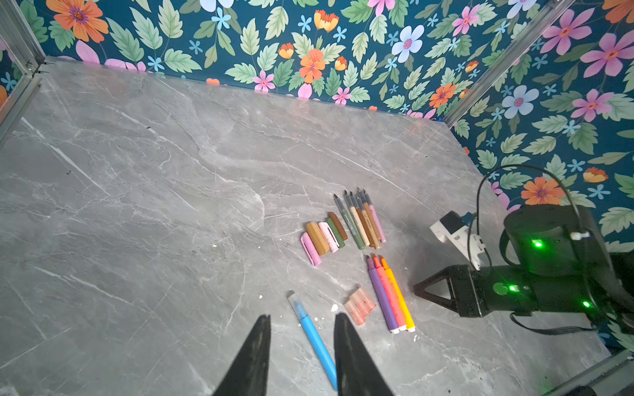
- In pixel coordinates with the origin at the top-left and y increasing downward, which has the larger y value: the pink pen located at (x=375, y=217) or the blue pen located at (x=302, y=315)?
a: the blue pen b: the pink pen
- a: the blue pen
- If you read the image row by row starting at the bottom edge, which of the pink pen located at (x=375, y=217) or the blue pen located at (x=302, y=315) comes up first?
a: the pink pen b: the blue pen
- b: the blue pen
